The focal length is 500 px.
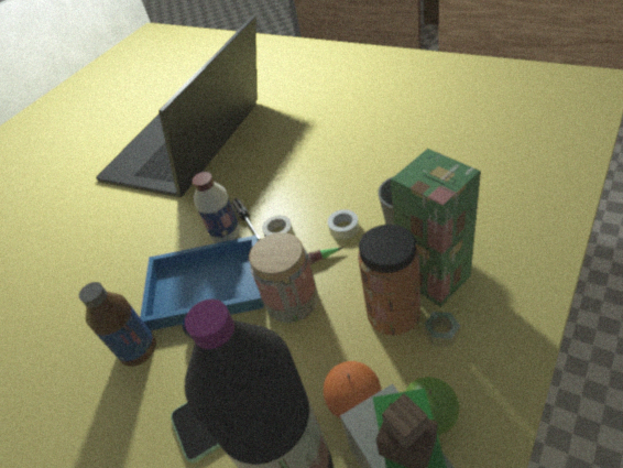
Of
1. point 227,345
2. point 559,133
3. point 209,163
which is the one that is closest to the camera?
point 227,345

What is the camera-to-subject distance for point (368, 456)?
46.7 centimetres

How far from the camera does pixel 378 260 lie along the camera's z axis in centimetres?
55.8

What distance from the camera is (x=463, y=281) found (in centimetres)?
68.8

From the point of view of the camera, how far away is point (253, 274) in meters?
0.65

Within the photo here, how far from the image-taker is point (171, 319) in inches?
28.14

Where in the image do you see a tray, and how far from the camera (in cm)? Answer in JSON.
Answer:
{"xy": [199, 282], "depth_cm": 77.1}

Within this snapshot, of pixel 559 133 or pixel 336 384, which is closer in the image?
pixel 336 384

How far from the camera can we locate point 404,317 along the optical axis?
0.62 m

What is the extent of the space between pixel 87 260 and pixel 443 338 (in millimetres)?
601

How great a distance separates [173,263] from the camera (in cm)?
80.3

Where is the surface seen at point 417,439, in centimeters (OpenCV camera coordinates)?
(8.1, 15.7, 38.2)

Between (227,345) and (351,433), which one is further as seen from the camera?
(351,433)

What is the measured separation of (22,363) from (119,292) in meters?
0.17

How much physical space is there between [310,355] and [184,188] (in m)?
0.43

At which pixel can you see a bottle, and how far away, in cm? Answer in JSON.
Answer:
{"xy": [254, 403], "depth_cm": 36.1}

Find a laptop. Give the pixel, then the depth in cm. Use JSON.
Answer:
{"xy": [192, 122], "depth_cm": 86.0}

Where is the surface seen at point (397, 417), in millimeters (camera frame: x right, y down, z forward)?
(64, 137, 372)

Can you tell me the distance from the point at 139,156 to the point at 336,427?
27.33 inches

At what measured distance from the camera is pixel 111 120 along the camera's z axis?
1163 millimetres
